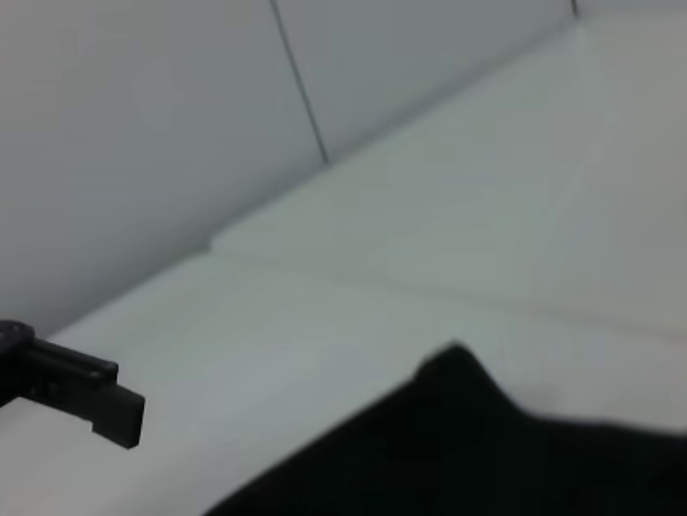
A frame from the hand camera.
Query: Checking: how far is the spot at pixel (335, 145) from my camera right now in centimetres? Roughly is fine.
Result: 108 centimeters
Query: How far away does the spot at pixel (202, 506) sit from the point where this was shot in centimetres? Roughly is fine.
Result: 56 centimeters
Query: What's the range from the camera to the spot at pixel (414, 184) in centimetres? Roughly is fine.
Result: 92 centimeters
Query: Give an estimate of the distance between the spot at pixel (335, 145) and the spot at pixel (219, 168). I need it in centimetres. Roughly is fine.
Result: 14 centimeters
Query: How much distance separates the camera from the spot at pixel (219, 168) in centimetres? Roughly is fine.
Result: 100 centimeters
Query: Compute the depth of the spot at pixel (431, 474) in camera coordinates. I need it in centimetres. Roughly is fine.
Result: 50 centimeters
Query: How far off is the spot at pixel (597, 34) from whoever took this picture in centimetres? Roughly is fine.
Result: 118 centimeters
Query: In this picture, how far from the camera is the spot at pixel (97, 207) in centimetres? Roughly is fine.
Result: 94 centimeters
